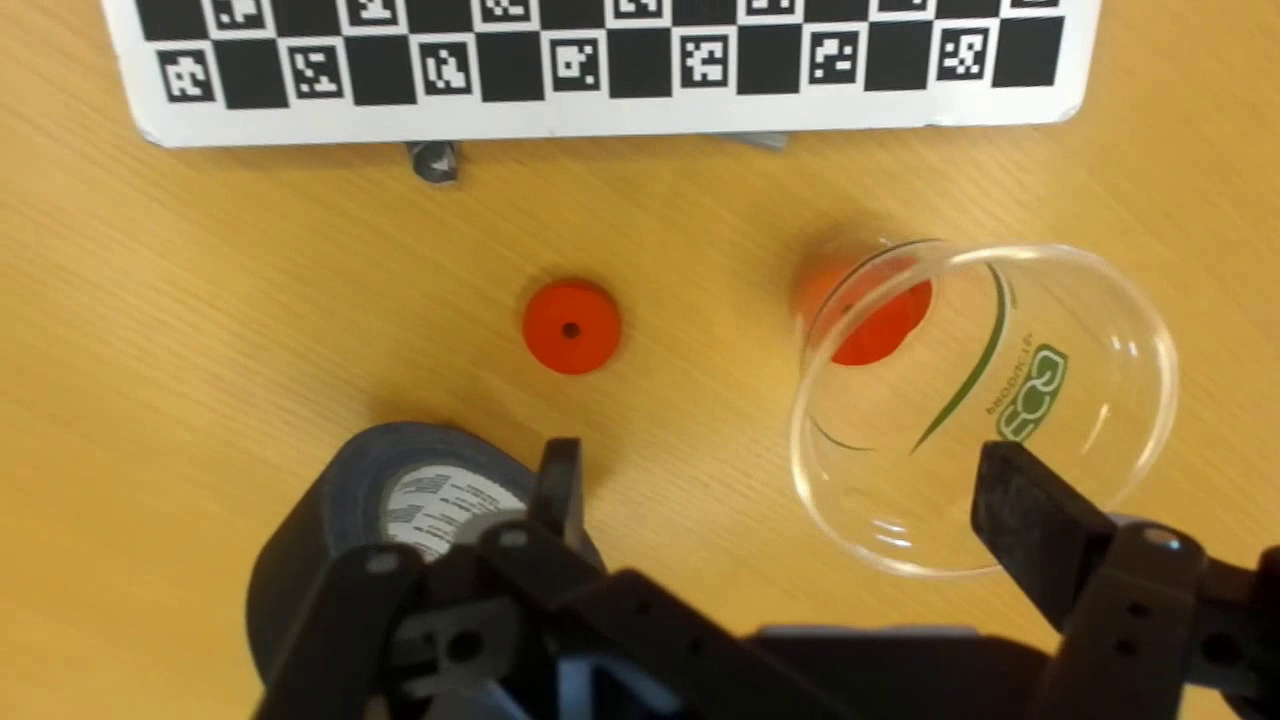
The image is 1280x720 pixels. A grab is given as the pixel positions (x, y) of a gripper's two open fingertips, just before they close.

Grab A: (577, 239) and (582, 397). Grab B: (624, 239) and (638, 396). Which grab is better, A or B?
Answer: A

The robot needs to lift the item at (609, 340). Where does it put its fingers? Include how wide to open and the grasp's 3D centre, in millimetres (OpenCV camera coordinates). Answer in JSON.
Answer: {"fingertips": [[497, 307], [648, 336]], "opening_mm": 58, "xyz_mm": [-27, -16, 282]}

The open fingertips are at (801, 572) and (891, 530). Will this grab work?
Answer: No

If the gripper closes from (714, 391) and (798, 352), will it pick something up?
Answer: No

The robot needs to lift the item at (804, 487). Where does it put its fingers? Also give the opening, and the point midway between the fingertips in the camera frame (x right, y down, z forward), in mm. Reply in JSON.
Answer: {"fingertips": [[772, 494], [833, 469]], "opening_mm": 28, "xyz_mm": [68, 50, 311]}

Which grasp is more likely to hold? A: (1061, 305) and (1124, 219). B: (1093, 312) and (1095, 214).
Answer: A

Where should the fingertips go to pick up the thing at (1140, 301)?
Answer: [[1057, 297], [1121, 225]]

